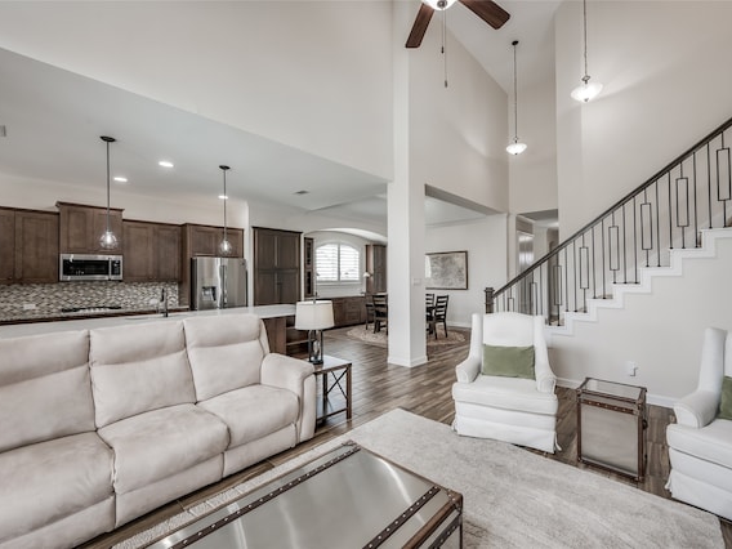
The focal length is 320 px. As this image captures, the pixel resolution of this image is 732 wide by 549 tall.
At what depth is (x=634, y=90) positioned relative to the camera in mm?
4289

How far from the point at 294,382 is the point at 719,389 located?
3072 millimetres

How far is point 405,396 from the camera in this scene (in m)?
3.70

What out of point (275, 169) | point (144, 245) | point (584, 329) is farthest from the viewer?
point (144, 245)

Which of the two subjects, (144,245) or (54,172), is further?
(144,245)

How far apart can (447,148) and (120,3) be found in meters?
4.65

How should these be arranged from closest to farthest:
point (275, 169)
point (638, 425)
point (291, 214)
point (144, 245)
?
point (638, 425)
point (275, 169)
point (144, 245)
point (291, 214)

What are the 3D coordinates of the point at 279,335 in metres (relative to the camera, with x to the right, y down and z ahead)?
(-1.20, 0.86, 4.58)

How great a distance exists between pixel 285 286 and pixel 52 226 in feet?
12.8

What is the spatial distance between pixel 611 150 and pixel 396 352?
14.2 feet

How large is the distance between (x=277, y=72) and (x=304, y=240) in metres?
4.81

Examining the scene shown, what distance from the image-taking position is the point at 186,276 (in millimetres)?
6437

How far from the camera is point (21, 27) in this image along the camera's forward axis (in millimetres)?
2307

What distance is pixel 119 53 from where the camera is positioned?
2666mm

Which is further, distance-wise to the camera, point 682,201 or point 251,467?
point 682,201

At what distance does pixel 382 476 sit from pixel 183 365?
1.86 metres

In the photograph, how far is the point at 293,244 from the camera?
7.74 m

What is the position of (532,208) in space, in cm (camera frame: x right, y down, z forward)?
(390, -154, 727)

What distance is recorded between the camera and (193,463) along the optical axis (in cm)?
205

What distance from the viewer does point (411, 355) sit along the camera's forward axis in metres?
4.89

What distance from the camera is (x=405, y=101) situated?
197 inches

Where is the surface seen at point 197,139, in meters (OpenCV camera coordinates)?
(-1.83, -1.48, 3.63)

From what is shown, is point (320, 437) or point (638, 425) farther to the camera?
point (320, 437)
